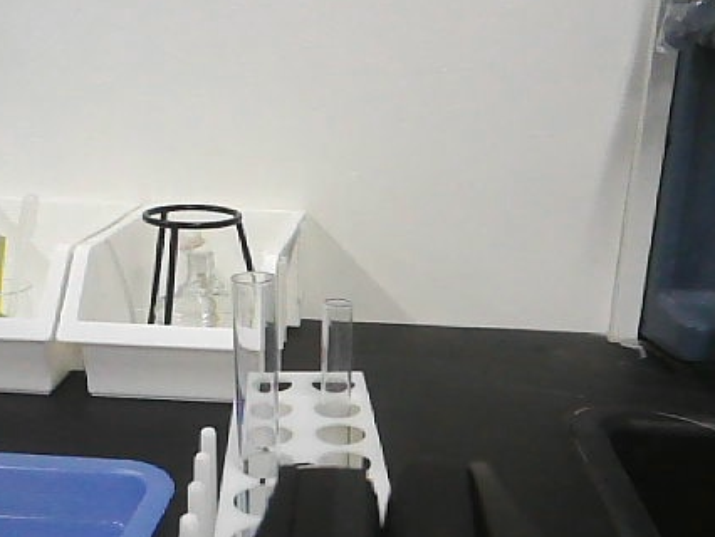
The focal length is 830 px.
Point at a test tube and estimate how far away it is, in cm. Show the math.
Position in the image: (257, 356)
Opposite edges: (254, 272), (260, 477)
Size in pixels = sqrt((260 - 254)^2 + (477 - 272)^2) = 205 px
True size: about 8.6 cm
Distance from the camera = focal length * true size / size in pixels = 830 * 8.6 / 205 = 34.8 cm
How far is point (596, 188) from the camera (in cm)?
80.6
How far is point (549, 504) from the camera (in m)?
0.52
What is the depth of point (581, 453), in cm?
59.2
